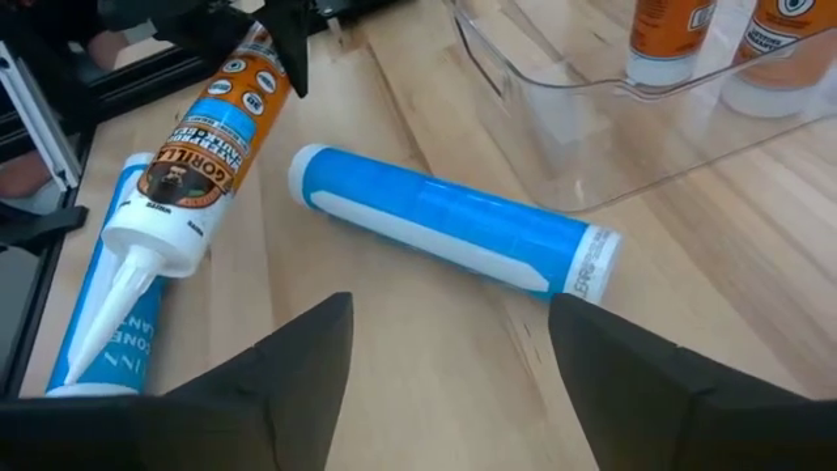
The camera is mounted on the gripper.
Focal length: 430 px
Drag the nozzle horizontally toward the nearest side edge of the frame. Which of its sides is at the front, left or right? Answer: Left
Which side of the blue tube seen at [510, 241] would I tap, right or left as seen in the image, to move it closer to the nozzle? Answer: Right
